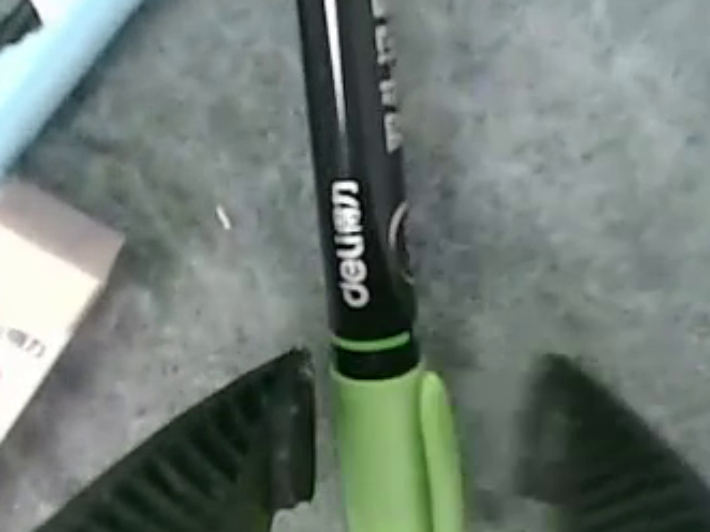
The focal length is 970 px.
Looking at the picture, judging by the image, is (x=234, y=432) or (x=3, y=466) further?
(x=3, y=466)

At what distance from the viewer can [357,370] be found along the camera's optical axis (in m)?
0.116

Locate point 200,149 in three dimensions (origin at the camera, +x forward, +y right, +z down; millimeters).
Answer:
(125, -20, -15)

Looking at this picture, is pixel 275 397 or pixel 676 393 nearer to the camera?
pixel 275 397

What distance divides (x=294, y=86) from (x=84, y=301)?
0.122ft

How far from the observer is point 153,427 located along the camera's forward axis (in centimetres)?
13.4

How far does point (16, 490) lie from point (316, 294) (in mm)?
49

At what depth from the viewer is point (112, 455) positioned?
135 millimetres

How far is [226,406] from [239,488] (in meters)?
0.013

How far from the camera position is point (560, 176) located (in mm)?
130

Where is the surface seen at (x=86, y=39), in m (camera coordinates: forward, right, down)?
(0.112, -0.031, -0.026)

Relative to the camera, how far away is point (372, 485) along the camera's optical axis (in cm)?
12.5

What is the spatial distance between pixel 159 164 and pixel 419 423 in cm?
4.7

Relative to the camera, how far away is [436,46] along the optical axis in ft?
0.405

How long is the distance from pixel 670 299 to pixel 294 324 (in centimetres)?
5.2

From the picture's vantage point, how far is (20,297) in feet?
0.374

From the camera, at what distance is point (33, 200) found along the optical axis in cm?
12.1

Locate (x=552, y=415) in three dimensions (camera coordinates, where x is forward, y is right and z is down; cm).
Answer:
(11.5, 2.3, 1.8)

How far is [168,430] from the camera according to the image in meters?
0.111

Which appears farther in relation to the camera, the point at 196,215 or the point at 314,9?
the point at 196,215

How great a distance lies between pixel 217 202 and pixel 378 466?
0.130 ft
